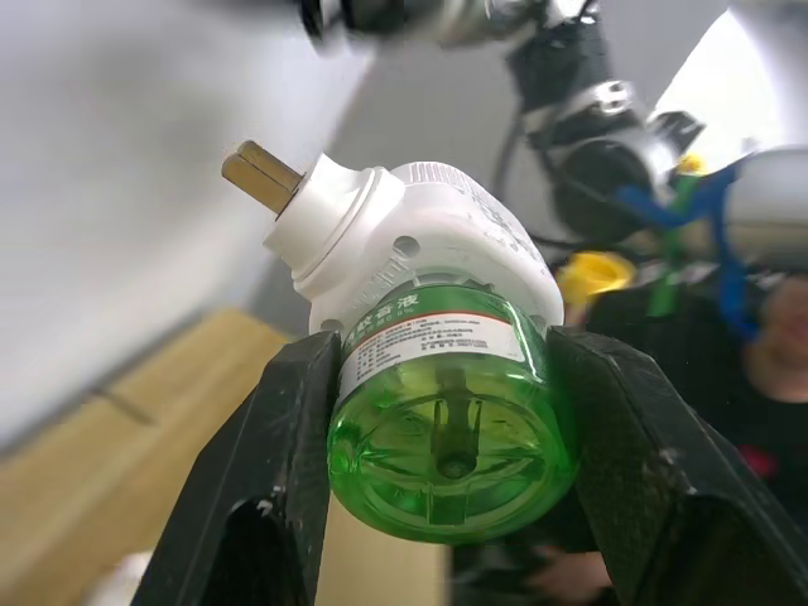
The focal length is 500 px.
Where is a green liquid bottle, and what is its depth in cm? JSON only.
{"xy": [450, 453], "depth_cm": 7.9}
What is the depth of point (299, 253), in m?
0.103
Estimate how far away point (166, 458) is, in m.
0.337
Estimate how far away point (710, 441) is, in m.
0.061
